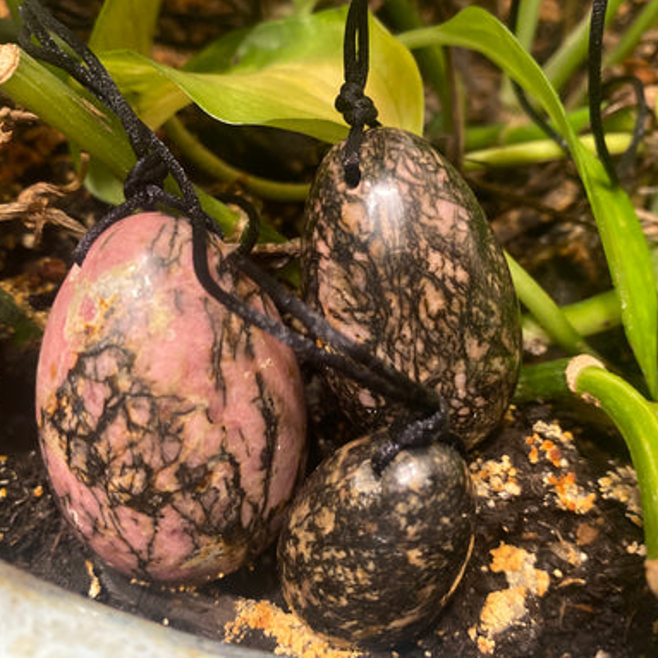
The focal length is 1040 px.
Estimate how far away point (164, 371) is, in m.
0.138
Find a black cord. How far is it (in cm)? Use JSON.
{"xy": [201, 224], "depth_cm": 14.2}
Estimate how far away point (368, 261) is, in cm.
14.3
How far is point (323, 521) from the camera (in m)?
0.141
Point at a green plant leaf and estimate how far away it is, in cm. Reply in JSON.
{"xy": [590, 172], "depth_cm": 16.8}
